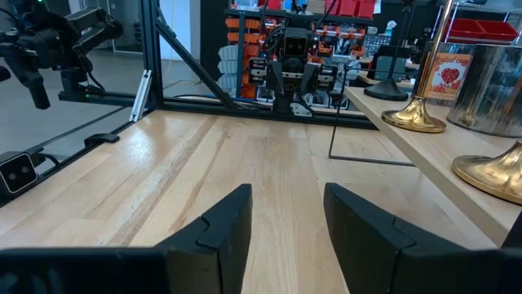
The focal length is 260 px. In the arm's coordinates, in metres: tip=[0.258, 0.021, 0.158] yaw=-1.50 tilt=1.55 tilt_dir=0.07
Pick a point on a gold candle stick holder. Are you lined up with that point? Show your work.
Gold candle stick holder: pixel (412, 118)
Going straight down, the gripper lands: below the image
Error right in the image ≈ 0.151 m
Error up in the image ≈ 0.182 m
Image right, in the arm's axes = (cos(yaw), sin(yaw)) = (cos(-1.50), sin(-1.50)) = (0.071, -0.997)
Image up, in the arm's axes = (-sin(yaw), cos(yaw)) = (0.997, 0.071)
Move = error right · image right + error up · image up = 0.151 · (0.071, -0.997) + 0.182 · (0.997, 0.071) = (0.192, -0.138) m
Target = tip + move = (0.258, 0.021) + (0.192, -0.138) = (0.450, -0.117) m
Length of the move = √(0.192² + (-0.138)²) = 0.236 m
Lined up (within 0.02 m)? 0.236 ≥ 0.02, so no
